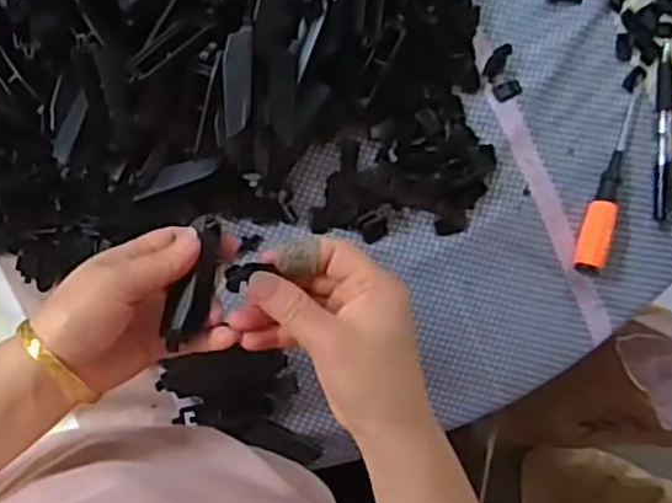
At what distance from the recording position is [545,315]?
61.7cm

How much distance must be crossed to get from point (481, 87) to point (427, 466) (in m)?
0.331

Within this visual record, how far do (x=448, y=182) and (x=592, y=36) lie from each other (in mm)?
173

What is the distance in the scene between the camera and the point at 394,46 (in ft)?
1.805

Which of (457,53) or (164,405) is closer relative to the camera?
(164,405)

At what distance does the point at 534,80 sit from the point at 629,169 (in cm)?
10.5

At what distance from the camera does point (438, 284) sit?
0.593 metres

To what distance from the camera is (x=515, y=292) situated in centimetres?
60.9

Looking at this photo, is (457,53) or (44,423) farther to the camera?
(457,53)

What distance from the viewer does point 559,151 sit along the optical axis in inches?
24.62

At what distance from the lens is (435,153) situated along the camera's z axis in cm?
58.0

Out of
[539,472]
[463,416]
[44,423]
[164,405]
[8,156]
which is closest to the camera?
[44,423]

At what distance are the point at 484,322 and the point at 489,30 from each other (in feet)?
0.740

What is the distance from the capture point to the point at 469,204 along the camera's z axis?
596 mm

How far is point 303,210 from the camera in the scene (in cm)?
56.3

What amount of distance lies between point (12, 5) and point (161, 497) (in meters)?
0.310

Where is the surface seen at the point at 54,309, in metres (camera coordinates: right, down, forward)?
(-0.142, 0.029, 0.358)

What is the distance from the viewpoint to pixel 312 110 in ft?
1.714

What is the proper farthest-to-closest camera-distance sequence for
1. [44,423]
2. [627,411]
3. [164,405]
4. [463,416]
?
[627,411], [463,416], [164,405], [44,423]

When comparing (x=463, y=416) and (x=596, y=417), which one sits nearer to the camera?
(x=463, y=416)

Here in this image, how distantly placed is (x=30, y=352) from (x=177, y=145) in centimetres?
20.0

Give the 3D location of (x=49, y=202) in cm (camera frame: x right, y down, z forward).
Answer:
(-19.8, -3.4, 49.2)

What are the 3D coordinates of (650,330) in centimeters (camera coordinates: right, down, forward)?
(33.5, 8.8, 87.3)
